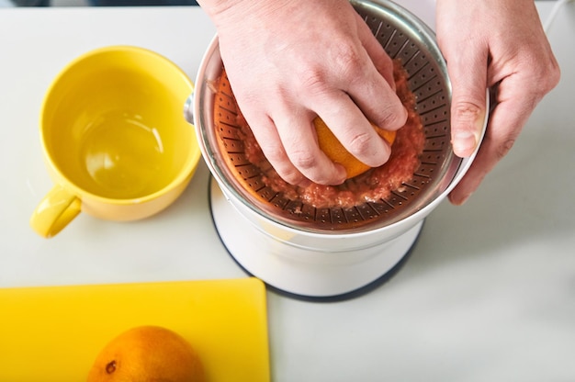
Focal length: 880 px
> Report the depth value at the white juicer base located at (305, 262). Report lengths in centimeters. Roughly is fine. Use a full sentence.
Looking through the camera, the white juicer base located at (305, 262) is about 60 cm away.
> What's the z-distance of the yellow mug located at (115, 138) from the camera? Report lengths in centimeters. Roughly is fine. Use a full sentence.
In this image, the depth of the yellow mug located at (115, 138) is roughly 66 cm.
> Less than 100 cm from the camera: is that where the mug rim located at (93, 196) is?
yes
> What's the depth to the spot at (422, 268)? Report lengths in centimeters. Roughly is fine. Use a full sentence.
The distance from the camera to the spot at (422, 268) is 64 cm.
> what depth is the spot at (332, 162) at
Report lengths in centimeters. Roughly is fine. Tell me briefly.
The depth of the spot at (332, 162) is 53 cm.
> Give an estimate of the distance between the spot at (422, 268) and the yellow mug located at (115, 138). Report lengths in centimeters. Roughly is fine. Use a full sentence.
Measured point to point, the spot at (422, 268) and the yellow mug located at (115, 138) are 25 cm apart.
